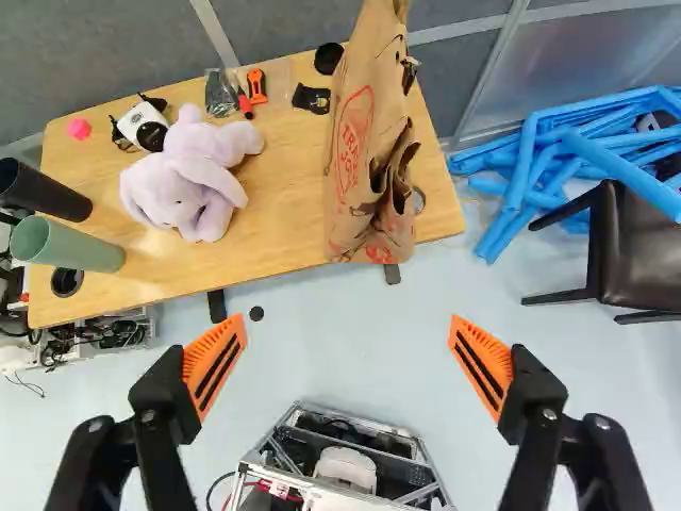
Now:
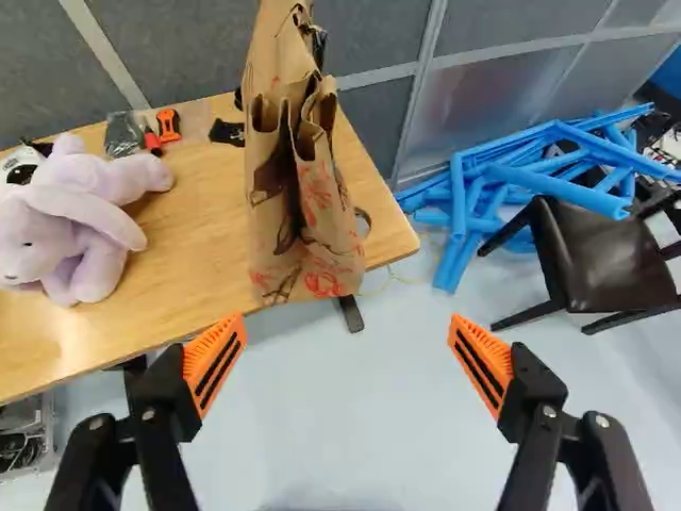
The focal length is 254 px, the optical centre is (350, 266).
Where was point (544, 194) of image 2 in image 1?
[614, 179]
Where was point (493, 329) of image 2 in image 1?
[524, 303]
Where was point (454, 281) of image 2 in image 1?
[497, 252]
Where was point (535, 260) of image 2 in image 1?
[586, 244]
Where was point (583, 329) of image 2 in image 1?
[617, 318]
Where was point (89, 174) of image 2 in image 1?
[207, 142]
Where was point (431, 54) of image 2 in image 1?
[525, 7]
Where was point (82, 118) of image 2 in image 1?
[182, 71]
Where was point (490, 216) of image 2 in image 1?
[552, 191]
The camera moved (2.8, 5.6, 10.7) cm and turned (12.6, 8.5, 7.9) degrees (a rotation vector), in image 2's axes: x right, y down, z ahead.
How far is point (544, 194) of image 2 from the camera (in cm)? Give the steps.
Match in image 1: (614, 179)
Lens distortion: too large to triangulate
Depth ≈ 91.6 cm
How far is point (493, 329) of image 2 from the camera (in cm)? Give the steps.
Match in image 1: (524, 303)
Lens distortion: small
With the camera's turn undone = (524, 303) rotated by (-12.6, -8.5, -7.9) degrees = (487, 335)
Disparity in x = 487 - 493 = -6 px, too small to triangulate
Depth ≈ 111.5 cm
